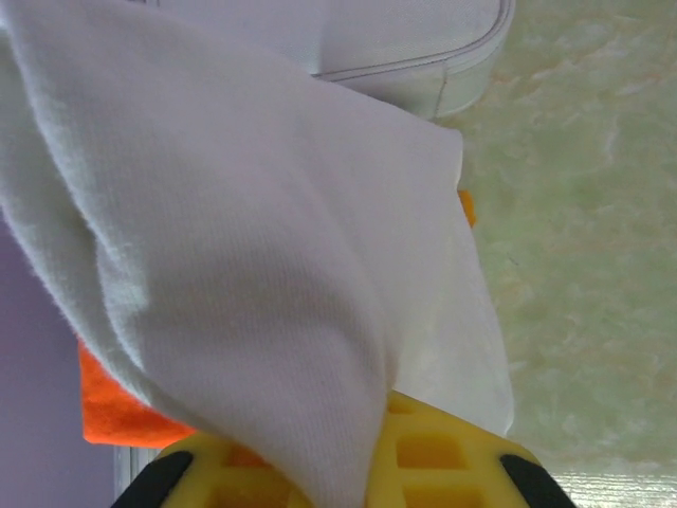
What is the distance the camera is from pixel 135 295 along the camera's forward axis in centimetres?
6.2

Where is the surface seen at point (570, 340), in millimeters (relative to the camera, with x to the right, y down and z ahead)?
(187, 70, 332)

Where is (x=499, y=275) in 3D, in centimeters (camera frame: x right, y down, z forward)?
(13.3, 1.8, 34.3)

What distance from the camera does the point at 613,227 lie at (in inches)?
13.12

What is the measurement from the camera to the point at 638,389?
0.323m

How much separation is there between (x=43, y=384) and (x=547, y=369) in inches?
16.00

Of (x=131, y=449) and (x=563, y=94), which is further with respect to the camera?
(x=131, y=449)

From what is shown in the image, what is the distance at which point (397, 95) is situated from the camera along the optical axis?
300 mm

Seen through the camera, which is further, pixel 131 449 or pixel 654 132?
pixel 131 449

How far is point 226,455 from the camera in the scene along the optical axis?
6.3cm

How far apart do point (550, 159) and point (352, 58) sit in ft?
0.613

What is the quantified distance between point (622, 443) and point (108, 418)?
38.3 centimetres

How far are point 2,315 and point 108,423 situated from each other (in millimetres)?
116

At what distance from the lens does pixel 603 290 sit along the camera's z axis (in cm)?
33.1

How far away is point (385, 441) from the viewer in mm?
69

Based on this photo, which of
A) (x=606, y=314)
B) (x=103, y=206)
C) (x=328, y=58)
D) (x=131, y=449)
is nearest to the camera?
(x=103, y=206)

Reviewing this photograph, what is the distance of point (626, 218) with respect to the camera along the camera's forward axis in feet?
1.090

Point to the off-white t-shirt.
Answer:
[243,243]
